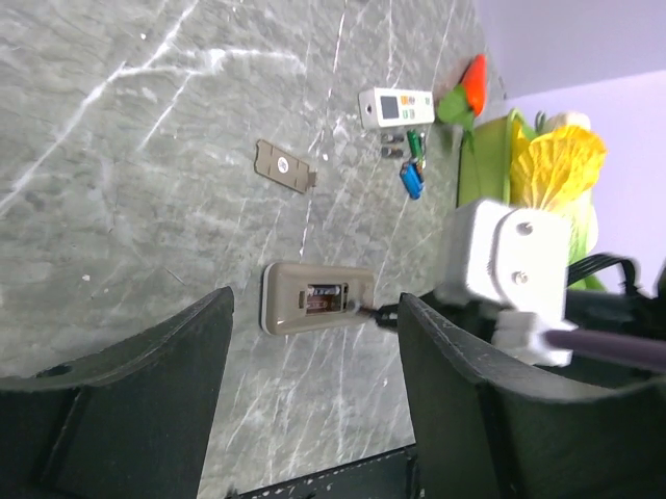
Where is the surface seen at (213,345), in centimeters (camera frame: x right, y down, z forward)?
(-3.6, 2.9, 12.6)

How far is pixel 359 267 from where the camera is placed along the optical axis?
0.39 metres

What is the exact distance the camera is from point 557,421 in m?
0.05

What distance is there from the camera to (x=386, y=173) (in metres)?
0.43

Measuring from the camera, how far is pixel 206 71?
24.0 centimetres

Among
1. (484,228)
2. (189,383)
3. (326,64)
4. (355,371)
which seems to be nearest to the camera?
(189,383)

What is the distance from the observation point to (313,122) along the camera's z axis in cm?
32.7

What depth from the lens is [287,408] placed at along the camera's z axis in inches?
11.94

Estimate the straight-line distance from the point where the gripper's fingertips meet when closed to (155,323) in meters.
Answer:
0.11

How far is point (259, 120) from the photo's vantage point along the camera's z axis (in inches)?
10.92

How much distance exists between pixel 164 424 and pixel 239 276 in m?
0.18

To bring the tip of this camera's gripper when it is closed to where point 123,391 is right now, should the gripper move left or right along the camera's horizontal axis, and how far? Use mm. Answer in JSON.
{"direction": "left", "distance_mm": 31}

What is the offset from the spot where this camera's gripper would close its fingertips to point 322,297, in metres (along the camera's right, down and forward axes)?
(-0.001, 0.016, 0.154)

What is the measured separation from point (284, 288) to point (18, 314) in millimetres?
143

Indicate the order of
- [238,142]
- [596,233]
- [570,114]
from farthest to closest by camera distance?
1. [596,233]
2. [570,114]
3. [238,142]

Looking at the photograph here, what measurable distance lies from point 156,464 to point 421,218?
0.46m

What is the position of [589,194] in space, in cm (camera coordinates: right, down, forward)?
(39.3, -8.7, 61.4)

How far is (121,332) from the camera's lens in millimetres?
200

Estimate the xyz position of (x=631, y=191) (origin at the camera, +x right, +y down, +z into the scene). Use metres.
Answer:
(0.558, -0.112, 0.750)

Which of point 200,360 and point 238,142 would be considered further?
point 238,142

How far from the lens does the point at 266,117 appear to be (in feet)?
0.93

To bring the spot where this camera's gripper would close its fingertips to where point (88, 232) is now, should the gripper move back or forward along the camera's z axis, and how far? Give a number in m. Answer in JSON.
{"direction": "forward", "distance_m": 0.038}

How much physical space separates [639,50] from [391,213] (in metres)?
0.68

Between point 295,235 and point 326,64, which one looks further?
point 326,64

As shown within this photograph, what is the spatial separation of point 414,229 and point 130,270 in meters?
0.35

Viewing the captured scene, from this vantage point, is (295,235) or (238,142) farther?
(295,235)

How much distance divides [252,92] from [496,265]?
0.20 m
